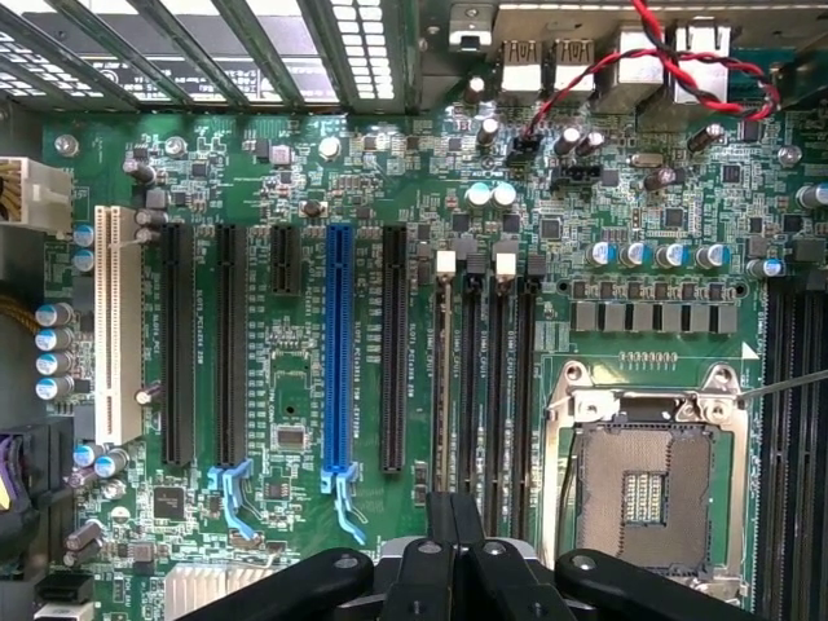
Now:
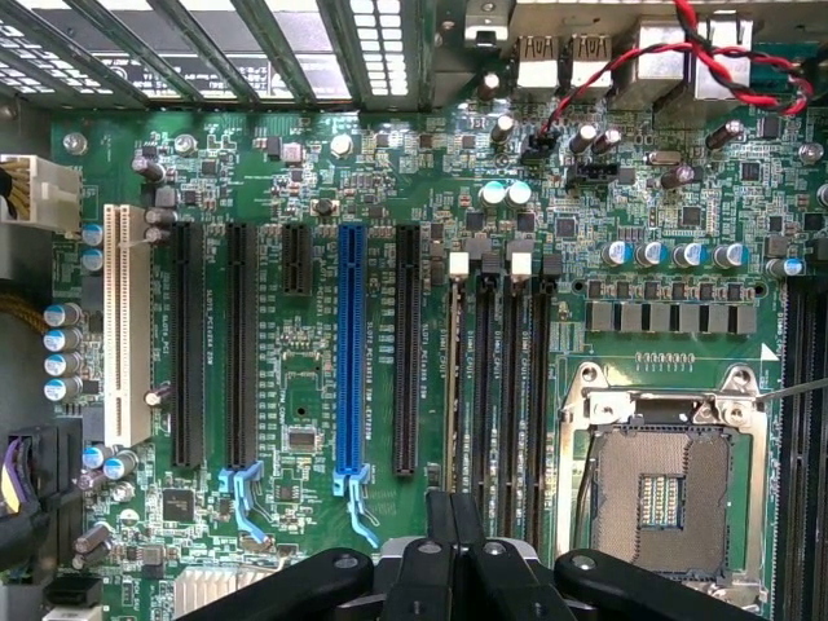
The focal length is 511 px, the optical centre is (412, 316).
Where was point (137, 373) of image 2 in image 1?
[128, 372]
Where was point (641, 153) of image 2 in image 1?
[624, 155]
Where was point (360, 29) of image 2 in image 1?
[344, 34]
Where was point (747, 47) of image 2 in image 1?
[724, 52]
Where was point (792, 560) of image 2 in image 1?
[772, 555]
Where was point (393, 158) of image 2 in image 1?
[381, 160]
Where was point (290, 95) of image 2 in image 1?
[279, 98]
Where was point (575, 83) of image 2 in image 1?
[558, 86]
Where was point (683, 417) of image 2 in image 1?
[666, 415]
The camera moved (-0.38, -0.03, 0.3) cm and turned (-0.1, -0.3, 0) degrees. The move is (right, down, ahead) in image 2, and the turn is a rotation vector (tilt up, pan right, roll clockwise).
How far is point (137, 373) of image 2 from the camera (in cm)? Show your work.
Same point in image 1: (128, 372)
Lens distortion: small
Without the rotation = (128, 372) rotated by (0.1, 0.3, 0) degrees = (132, 371)
Disparity in x = 132 − 137 = -5 px, too small to triangulate
Depth ≈ 18.4 cm
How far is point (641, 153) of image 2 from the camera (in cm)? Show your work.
Same point in image 1: (624, 155)
Lens distortion: small
Without the rotation = (624, 155) rotated by (0.1, 0.3, 0) degrees = (627, 154)
Disparity in x = 627 − 641 = -14 px
Pixels from centre = 627 − 412 = 215 px
Depth = (focal length × move right − pixels from centre × move ahead) ÷ disparity = (511 × (-0.38) − 215 × 0.3) ÷ (-14) = (-194.18 − 64.5) ÷ (-14) = -258.68 ÷ (-14) = 18.5 cm
